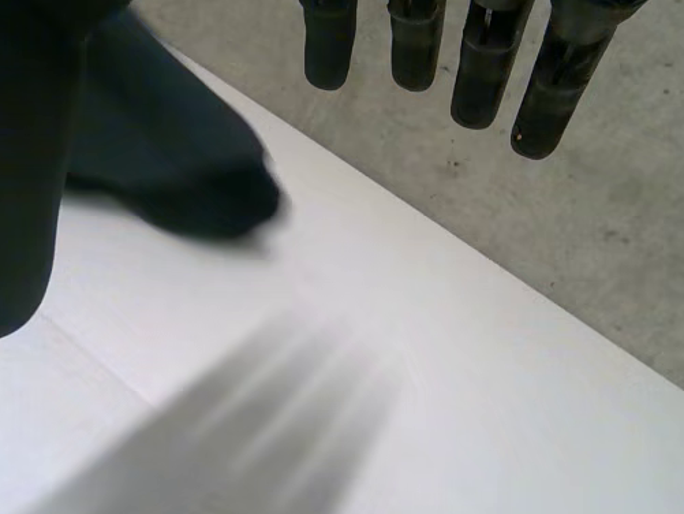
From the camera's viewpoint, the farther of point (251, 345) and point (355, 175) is point (355, 175).
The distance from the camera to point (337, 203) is 23 inches.
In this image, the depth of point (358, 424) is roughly 12 inches.
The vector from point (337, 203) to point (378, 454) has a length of 13 inches.
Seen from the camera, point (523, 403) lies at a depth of 17 inches.
